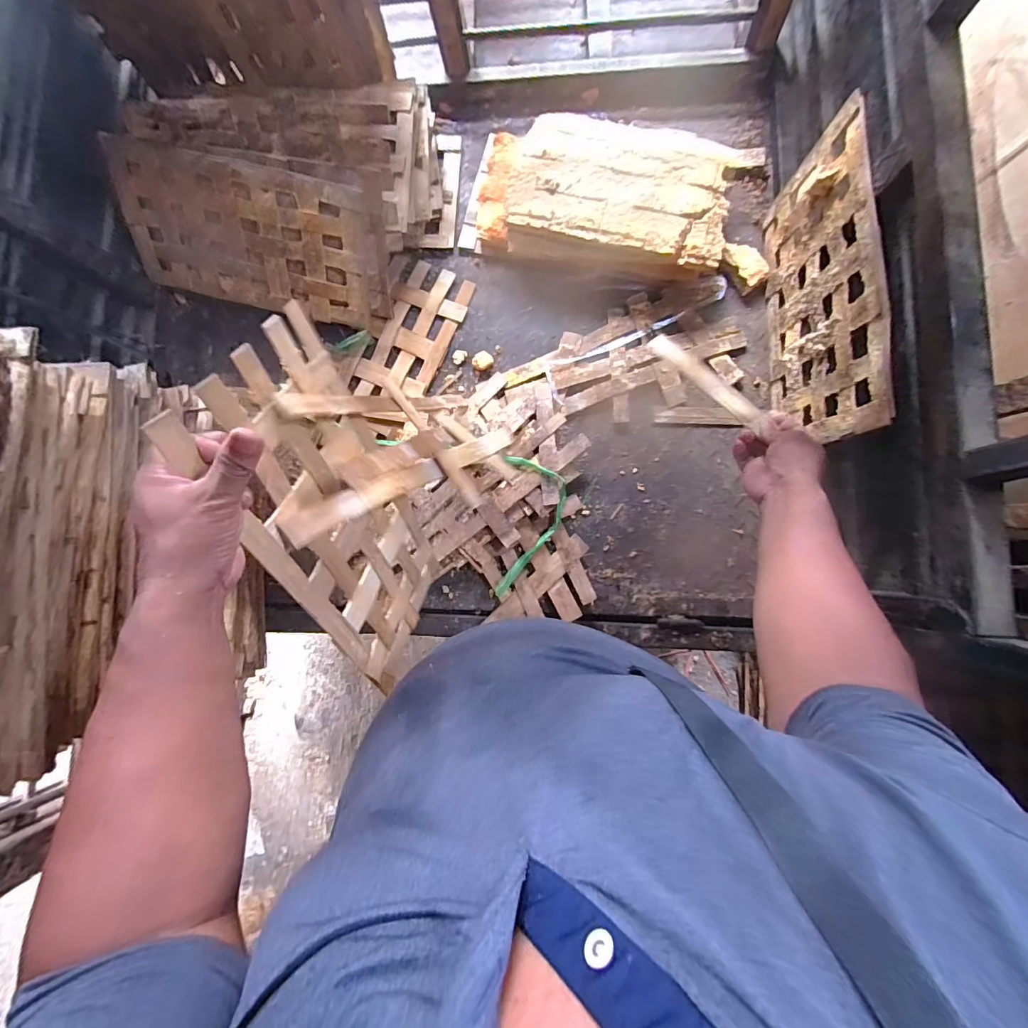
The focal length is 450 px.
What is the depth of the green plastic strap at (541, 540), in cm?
76.7
